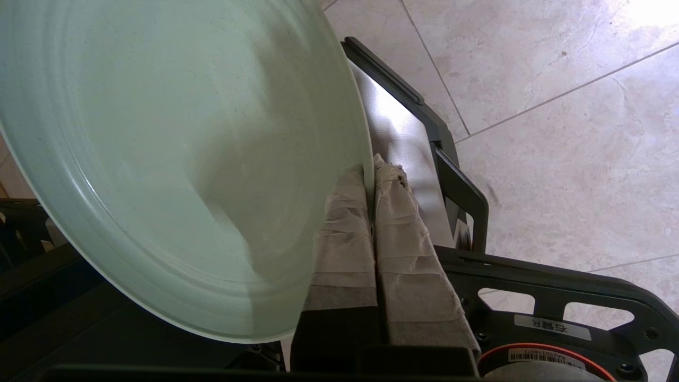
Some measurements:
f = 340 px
The point at column 383, row 37 or the point at column 591, row 74: which one is nearer the camera?
the point at column 591, row 74

Of the point at column 585, row 110 and the point at column 566, row 225, which lies nearer to the camera?
the point at column 585, row 110

I'd like the distance from the camera to the point at column 363, row 18.
606 millimeters

From where this photo was taken, how far away is the point at column 440, row 83?
601 millimeters

Estimate how far from the lens the point at column 543, row 198 is.
614 millimeters

How long would a straight line from the point at column 363, row 18 to the point at column 591, row 74 be?
376 millimeters

